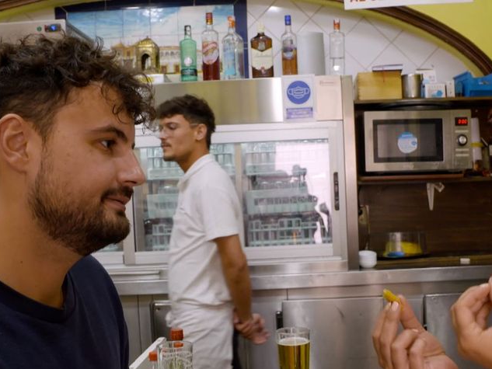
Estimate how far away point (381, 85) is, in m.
4.332
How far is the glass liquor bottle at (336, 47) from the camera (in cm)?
458.6
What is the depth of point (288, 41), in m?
4.348
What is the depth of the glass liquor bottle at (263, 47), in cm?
435.2
